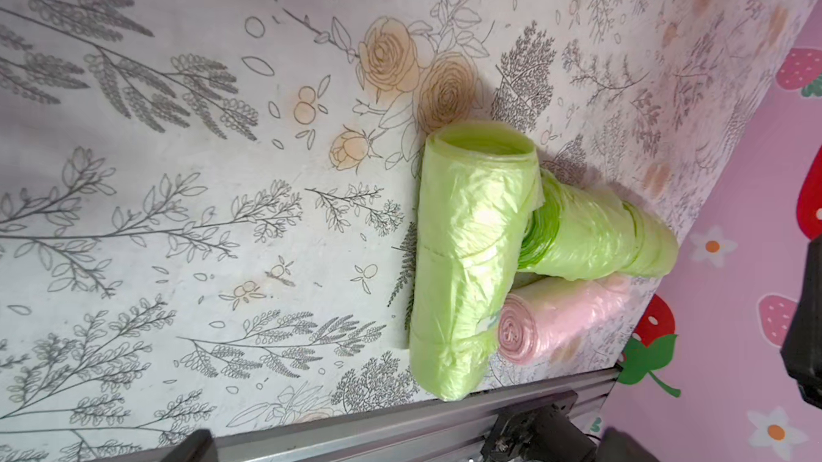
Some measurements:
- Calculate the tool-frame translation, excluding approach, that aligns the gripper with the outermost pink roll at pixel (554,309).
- right 10.2cm, down 10.8cm
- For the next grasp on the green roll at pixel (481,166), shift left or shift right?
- right
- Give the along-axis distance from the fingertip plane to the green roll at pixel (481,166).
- 10.0cm
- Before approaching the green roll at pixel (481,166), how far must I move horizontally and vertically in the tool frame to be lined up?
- right 2.7cm, up 2.6cm
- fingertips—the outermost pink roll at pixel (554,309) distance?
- 23.1cm
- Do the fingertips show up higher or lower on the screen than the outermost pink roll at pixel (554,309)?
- lower
